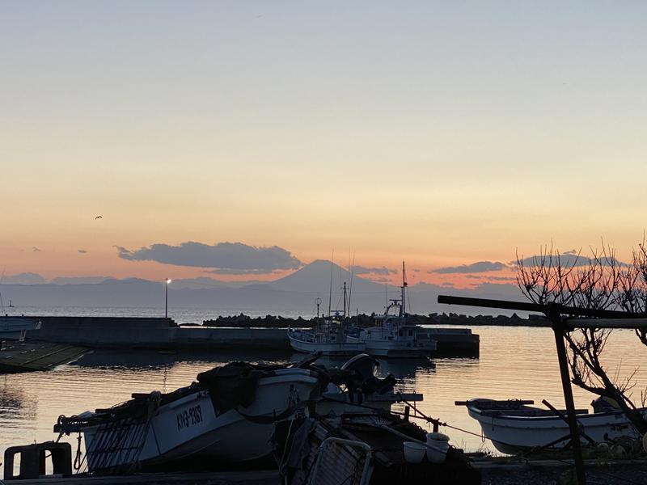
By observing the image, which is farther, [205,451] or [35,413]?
[35,413]

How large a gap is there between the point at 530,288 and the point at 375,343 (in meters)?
57.2

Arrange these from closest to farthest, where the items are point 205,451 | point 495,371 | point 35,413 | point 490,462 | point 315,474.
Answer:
point 315,474 → point 490,462 → point 205,451 → point 35,413 → point 495,371

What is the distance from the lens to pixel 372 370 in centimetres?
1812

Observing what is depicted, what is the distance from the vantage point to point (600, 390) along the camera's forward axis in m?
19.3

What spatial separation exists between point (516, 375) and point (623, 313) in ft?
193

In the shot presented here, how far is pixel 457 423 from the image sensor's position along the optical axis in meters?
33.6

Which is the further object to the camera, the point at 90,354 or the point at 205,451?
the point at 90,354

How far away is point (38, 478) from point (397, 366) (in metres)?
58.8

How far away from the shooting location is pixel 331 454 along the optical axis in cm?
992

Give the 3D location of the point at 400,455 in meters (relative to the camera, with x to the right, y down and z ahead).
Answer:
(1.03, 2.85, 9.09)

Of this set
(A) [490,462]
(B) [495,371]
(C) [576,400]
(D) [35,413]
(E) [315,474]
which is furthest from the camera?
(B) [495,371]

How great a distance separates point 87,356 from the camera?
2884 inches

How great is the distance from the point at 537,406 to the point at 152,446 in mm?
33027

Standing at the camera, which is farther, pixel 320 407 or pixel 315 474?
pixel 320 407

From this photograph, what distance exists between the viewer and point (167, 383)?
51312 mm

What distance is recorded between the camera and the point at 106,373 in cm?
5725

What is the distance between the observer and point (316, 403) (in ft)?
52.9

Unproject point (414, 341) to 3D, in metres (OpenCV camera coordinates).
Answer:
(10.34, 11.25, 77.31)

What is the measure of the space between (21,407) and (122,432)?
23766 mm

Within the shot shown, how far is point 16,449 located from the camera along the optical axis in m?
15.4

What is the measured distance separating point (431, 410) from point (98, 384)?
2465cm

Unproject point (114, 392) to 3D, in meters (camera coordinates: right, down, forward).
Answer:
(-13.95, 10.01, 45.41)
